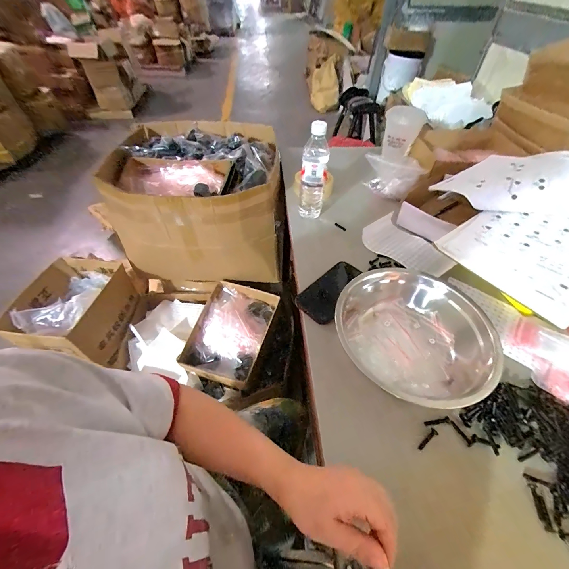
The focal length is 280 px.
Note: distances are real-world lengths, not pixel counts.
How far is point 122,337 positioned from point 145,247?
33.1cm

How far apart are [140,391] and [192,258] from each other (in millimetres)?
664

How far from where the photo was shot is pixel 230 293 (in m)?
1.020

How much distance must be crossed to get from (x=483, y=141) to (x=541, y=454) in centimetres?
92.3

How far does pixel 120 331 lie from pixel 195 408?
75.3cm

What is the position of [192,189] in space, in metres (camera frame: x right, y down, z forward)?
(-0.278, -0.288, 0.839)

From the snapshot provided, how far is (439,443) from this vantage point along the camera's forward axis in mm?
398

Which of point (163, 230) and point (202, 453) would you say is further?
point (163, 230)

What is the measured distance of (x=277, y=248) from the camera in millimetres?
955

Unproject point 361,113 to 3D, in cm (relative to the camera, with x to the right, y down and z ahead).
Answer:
(60.2, -133.6, 217.0)

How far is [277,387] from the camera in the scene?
0.909m

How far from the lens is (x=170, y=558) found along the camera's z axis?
0.241m

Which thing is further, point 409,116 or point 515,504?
point 409,116

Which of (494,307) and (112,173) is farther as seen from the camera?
(112,173)

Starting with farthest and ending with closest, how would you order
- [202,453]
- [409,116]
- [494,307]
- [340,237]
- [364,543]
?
[409,116] → [340,237] → [494,307] → [202,453] → [364,543]

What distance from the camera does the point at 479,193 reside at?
57.0 cm

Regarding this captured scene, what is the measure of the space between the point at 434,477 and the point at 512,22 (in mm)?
1814

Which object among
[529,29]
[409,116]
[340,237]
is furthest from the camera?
[529,29]

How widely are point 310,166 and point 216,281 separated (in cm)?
58.5

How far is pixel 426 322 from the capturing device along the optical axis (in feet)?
1.736

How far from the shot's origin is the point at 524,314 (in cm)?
55.1

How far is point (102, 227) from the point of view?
198.2 cm

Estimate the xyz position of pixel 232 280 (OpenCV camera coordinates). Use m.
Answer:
(-0.193, -0.015, 1.030)
